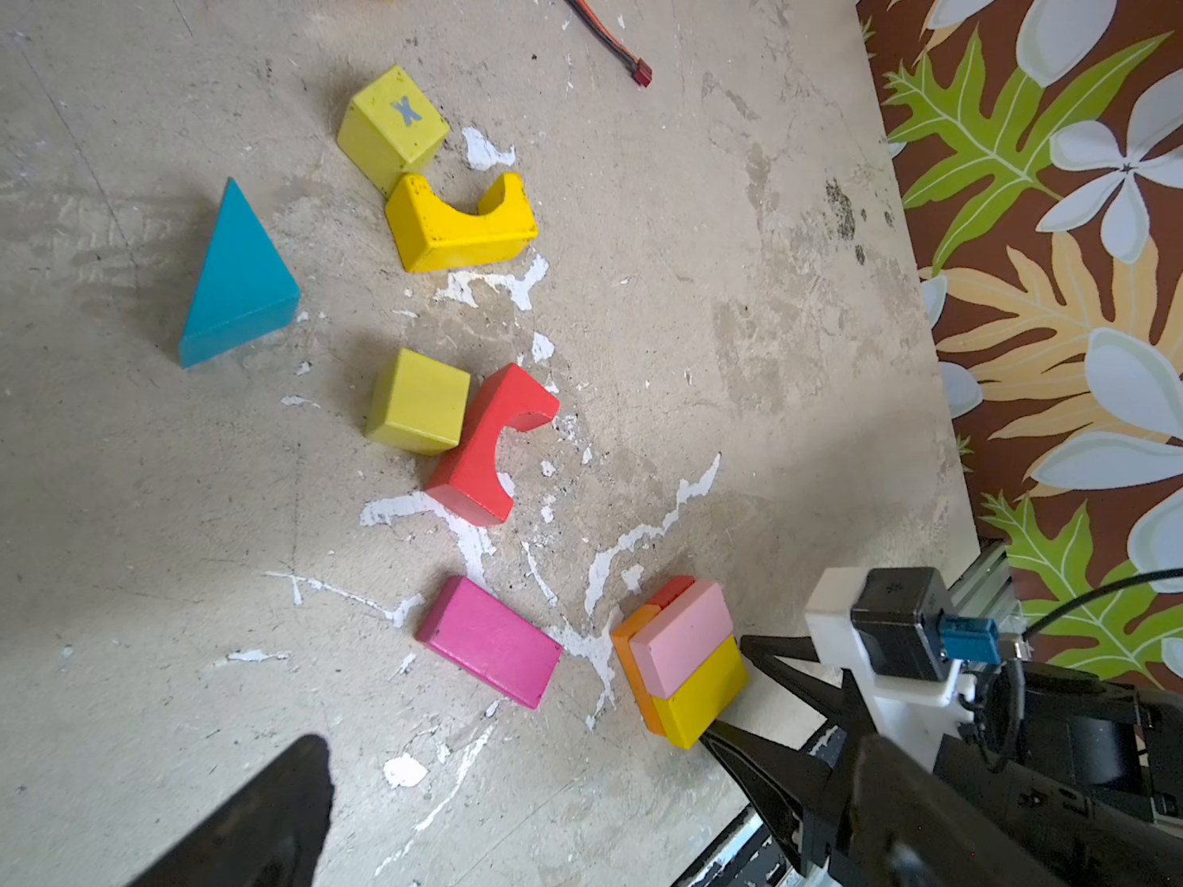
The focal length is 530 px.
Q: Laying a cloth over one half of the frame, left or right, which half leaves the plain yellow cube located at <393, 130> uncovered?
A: Right.
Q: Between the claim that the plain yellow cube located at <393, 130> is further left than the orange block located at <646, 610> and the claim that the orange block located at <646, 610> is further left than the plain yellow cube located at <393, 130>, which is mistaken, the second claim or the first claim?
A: The second claim.
